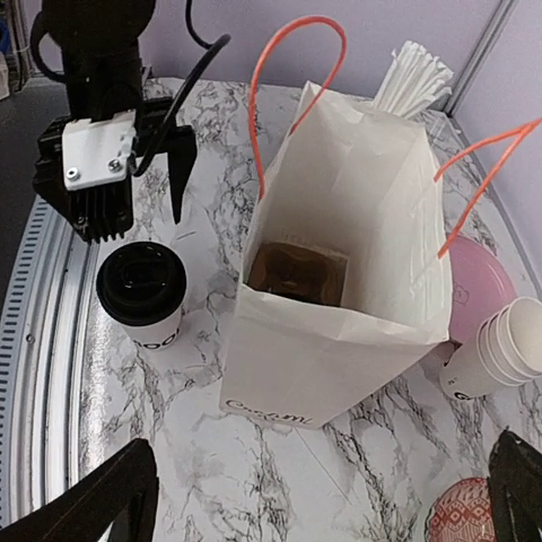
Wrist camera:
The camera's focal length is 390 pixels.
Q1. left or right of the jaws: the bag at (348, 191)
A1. right

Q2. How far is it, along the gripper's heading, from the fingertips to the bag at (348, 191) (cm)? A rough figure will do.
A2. 32

